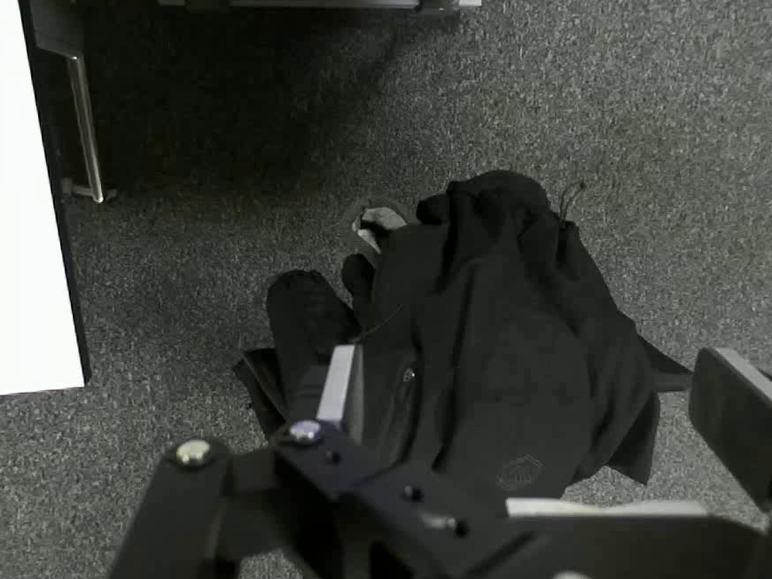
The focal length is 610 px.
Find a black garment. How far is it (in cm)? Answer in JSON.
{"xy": [513, 373], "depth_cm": 59.9}
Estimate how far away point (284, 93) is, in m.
1.23
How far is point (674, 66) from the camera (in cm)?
142.3
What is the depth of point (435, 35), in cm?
127.0
